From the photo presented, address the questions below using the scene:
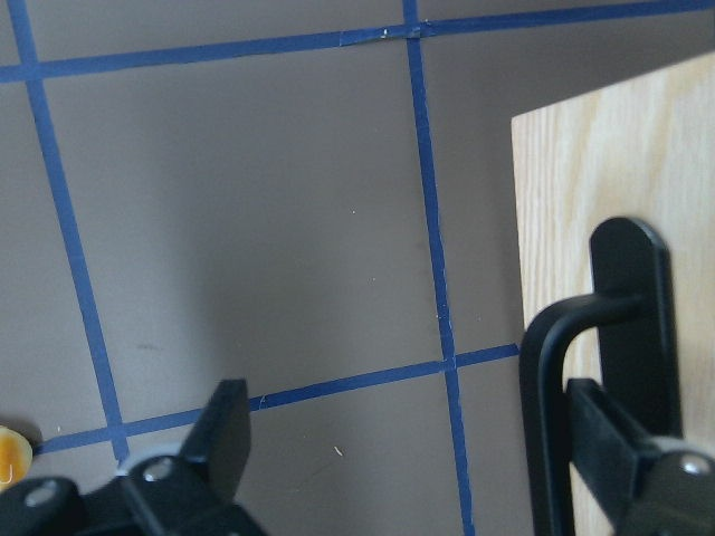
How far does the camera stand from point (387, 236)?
36.6 centimetres

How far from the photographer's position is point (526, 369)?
14.8 centimetres

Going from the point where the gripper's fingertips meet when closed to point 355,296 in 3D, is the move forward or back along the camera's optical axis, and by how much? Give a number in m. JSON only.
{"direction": "forward", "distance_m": 0.209}

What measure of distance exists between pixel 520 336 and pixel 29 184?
1.143 ft

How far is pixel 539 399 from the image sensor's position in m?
0.14

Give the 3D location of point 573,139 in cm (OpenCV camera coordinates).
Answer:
(7.3, -4.5, 18.3)

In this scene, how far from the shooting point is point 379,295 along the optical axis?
1.218ft

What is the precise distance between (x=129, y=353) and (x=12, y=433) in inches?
3.36

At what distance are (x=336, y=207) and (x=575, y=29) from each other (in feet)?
0.69

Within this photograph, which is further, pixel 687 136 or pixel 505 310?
pixel 505 310

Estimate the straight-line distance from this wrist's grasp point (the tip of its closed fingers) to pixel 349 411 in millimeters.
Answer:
232

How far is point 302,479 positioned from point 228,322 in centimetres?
12.9

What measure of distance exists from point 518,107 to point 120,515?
35.1 centimetres

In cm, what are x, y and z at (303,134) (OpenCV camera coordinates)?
(-4.2, -8.7, 34.7)

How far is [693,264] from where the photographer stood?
5.44 inches

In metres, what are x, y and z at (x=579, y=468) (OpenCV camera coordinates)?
(0.054, 0.052, 0.133)

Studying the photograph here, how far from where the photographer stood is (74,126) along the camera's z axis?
1.060 feet

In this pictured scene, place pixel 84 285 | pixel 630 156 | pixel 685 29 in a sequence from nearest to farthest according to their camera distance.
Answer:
pixel 630 156
pixel 84 285
pixel 685 29

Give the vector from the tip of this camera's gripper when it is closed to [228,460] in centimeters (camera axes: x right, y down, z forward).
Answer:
(-4.4, 0.7, -3.6)

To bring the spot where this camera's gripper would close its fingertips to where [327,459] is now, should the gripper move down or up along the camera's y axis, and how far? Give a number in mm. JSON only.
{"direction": "down", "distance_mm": 103}

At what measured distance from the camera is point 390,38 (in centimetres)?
34.7

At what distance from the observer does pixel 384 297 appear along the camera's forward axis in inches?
14.64

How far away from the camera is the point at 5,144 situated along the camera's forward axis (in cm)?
31.8

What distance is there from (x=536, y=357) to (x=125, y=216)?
28.4 cm

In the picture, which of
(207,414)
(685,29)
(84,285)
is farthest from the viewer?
(685,29)

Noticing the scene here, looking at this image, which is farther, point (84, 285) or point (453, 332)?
point (453, 332)

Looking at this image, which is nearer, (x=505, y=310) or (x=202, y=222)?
(x=202, y=222)
